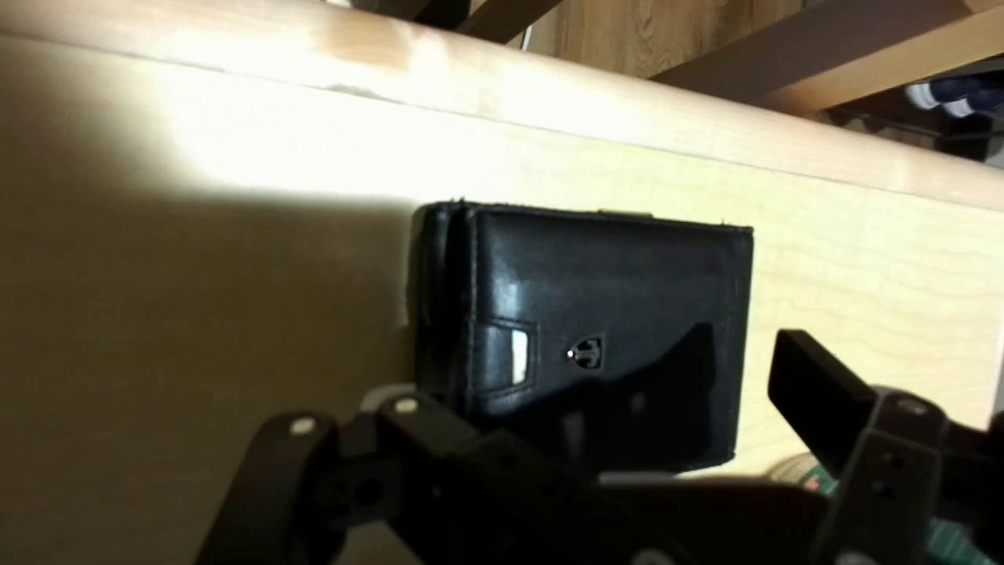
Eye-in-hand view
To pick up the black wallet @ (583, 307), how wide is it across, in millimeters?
From the image, the width of the black wallet @ (583, 307) is estimated at 74 millimeters.
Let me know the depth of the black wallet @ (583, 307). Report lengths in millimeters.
The estimated depth of the black wallet @ (583, 307) from the camera is 167 millimeters.
